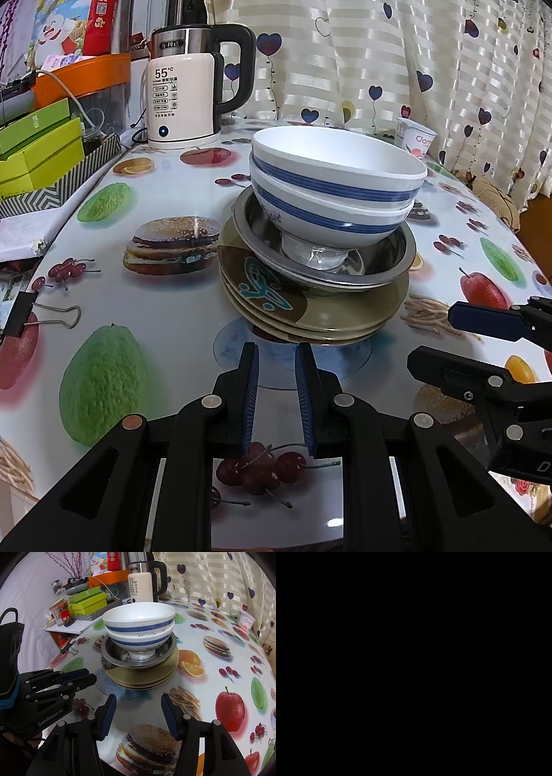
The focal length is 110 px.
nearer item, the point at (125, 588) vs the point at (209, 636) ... point at (209, 636)
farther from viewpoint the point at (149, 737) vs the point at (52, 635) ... point at (52, 635)
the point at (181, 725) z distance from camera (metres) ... 0.068
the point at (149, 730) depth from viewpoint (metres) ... 0.137
